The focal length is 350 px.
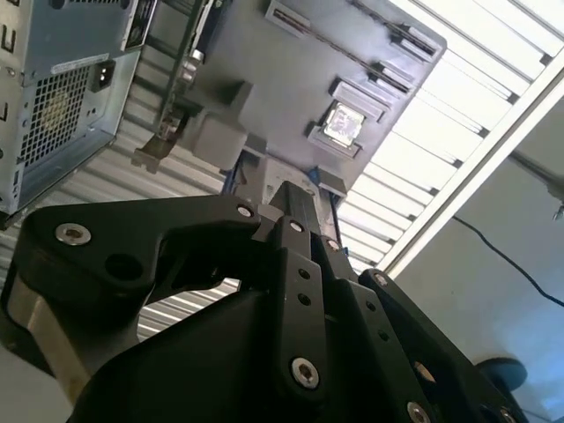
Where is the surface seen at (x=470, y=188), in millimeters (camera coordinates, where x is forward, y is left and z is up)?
(390, -213, 26)

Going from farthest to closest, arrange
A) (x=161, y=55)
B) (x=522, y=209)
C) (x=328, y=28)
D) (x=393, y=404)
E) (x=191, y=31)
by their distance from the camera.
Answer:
(x=522, y=209) > (x=161, y=55) > (x=328, y=28) > (x=191, y=31) > (x=393, y=404)

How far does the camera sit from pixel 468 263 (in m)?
1.421

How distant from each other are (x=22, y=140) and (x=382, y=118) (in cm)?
28.8

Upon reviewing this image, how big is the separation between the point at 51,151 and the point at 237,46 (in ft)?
0.582

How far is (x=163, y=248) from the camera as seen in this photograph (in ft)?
0.288

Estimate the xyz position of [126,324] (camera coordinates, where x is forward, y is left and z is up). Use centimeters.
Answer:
(7.0, 3.1, -2.3)

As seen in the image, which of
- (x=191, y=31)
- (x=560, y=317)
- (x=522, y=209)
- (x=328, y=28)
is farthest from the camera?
(x=560, y=317)

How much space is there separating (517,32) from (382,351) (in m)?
0.358

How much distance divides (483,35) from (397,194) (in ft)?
0.563

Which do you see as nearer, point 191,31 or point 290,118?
point 191,31

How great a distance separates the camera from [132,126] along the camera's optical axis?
358 millimetres

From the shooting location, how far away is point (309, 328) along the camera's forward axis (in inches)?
2.88

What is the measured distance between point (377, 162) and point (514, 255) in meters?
1.261

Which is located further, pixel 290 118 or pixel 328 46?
pixel 290 118

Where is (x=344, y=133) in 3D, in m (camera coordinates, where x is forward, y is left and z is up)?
(0.342, -0.062, 0.076)

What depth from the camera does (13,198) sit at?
215mm

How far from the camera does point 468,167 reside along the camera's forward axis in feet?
1.244

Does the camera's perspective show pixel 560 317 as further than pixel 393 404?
Yes

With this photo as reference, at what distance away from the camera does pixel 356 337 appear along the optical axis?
0.081 meters

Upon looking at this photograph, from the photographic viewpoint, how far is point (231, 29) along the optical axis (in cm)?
30.3

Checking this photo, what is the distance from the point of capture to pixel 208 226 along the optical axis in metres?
0.096

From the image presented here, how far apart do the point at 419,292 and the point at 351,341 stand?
157.5cm
